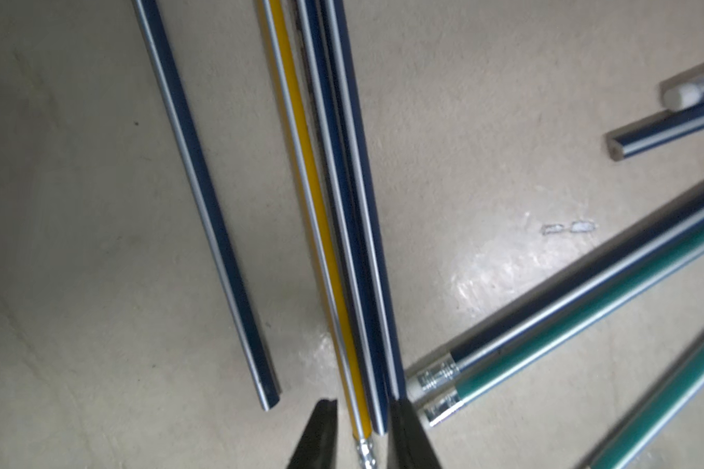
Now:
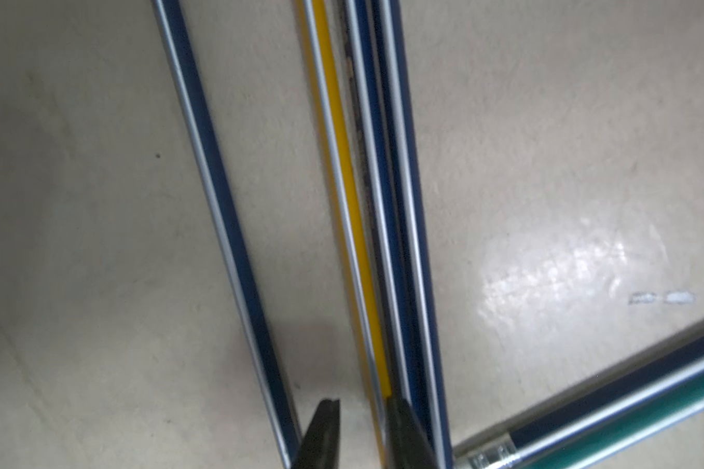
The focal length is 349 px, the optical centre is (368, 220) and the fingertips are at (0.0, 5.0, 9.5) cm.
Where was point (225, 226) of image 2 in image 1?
[199, 183]
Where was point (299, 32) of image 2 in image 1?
[257, 11]
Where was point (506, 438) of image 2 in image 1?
[447, 356]
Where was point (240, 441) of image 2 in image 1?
[220, 379]
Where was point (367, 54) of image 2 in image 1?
[315, 27]
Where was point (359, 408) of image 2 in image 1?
[322, 338]
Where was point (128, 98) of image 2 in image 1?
[108, 72]
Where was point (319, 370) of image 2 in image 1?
[286, 308]
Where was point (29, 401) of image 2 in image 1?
[23, 357]
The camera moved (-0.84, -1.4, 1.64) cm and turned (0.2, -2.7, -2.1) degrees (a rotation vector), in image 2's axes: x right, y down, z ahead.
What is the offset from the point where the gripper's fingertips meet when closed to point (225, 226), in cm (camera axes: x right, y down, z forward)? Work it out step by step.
Same point in image 1: (199, 183)
Lens distortion: small
With the camera's turn undone = (199, 183) rotated by (-0.2, 2.7, 2.1) degrees = (220, 179)
Parallax in y = 179 − 226 = -47 px
Pixels from centre = 179 − 220 = -41 px
Depth = (focal length × move down − pixels from centre × move ahead) ÷ parallax = (349 × (-1.4) − (-41) × 1.64) ÷ (-47) = (-488.6 − (-67.24)) ÷ (-47) = -421.36 ÷ (-47) = 9.0 cm
Right of the camera = (x − centre x) × depth ÷ focal length = (225 − 368) × 9.0 ÷ 349 = -3.7 cm
Down from the camera = (y − centre y) × depth ÷ focal length = (226 − 220) × 9.0 ÷ 349 = 0.2 cm
From the fingertips = (right, down, depth) − fingertips = (-3.7, 0.2, 9.0) − (0.0, 5.0, 9.5) = (-3.7, -4.8, -0.5) cm
Would the fingertips close on that exact spot? no
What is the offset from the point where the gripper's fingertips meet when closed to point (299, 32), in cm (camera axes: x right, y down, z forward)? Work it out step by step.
Same point in image 1: (257, 11)
Lens distortion: small, but non-square pixels can throw off triangulation
Depth by eye ≈ 8.6 cm
Right of the camera ≈ -1.7 cm
Down from the camera ≈ -4.3 cm
From the fingertips = (right, down, depth) − fingertips = (-1.7, -4.3, 8.6) − (0.0, 5.0, 9.5) = (-1.7, -9.3, -0.9) cm
Would the fingertips close on that exact spot? no
